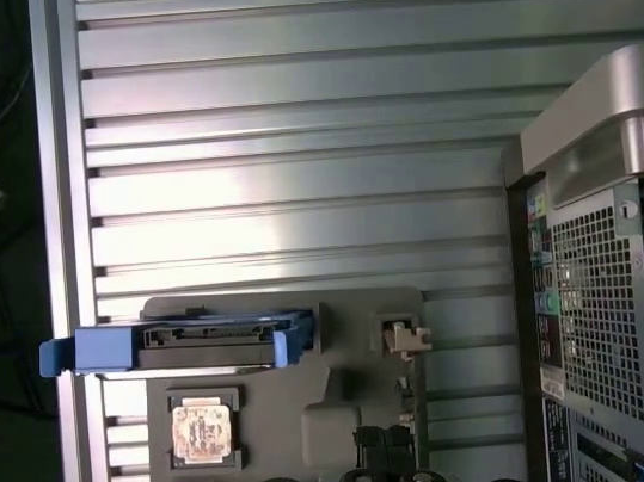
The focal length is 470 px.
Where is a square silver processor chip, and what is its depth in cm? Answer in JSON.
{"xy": [202, 425], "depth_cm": 34.8}
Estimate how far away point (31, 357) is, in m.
1.196
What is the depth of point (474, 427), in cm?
37.2
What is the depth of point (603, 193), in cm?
25.0
